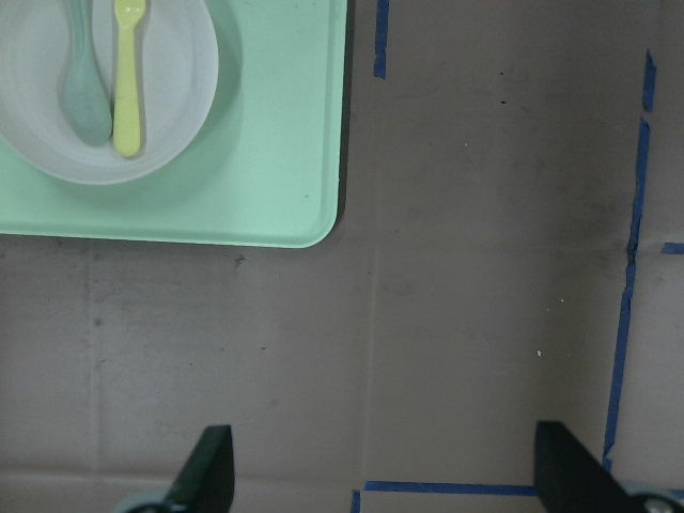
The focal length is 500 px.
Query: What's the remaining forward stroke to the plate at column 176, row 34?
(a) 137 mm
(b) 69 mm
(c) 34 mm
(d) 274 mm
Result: d
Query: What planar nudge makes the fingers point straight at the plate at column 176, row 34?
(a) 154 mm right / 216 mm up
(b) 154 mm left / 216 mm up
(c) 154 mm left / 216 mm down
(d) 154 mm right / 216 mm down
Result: b
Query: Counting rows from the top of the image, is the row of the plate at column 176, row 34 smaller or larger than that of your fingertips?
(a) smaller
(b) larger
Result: a
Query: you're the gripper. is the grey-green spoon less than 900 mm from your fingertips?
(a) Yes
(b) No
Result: a
